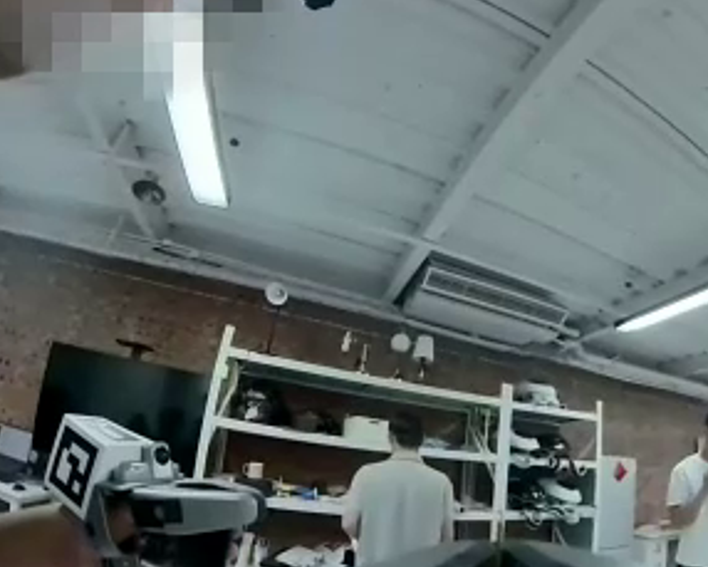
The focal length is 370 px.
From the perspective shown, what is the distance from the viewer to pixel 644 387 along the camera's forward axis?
131.35 inches

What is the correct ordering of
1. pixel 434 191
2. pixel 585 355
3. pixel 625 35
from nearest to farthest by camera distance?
1. pixel 625 35
2. pixel 434 191
3. pixel 585 355

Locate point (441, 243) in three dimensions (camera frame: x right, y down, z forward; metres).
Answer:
(0.565, -0.273, 2.482)

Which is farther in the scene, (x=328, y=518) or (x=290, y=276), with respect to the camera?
(x=290, y=276)

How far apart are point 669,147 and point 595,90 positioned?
0.504 m

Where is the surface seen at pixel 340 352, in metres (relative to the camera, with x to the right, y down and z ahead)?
(-0.123, 0.555, 3.115)

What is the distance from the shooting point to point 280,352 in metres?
3.059

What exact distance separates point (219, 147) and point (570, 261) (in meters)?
2.258

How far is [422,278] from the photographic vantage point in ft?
8.984

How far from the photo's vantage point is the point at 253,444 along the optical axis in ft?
8.759

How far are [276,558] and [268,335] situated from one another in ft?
5.355

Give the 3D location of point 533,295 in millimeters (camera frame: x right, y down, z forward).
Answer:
(1372, 63, 2696)

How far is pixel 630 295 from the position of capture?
2.513 metres

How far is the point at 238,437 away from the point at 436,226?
6.573 feet

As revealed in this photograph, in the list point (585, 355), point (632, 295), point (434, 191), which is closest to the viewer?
point (434, 191)

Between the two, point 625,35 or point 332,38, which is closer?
point 625,35

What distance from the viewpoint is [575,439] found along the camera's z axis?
277.7 cm

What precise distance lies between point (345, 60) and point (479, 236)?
1.391 metres

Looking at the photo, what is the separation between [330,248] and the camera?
10.271 feet

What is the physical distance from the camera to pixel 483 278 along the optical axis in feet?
8.713

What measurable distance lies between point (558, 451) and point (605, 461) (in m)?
0.485

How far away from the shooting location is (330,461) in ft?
8.739
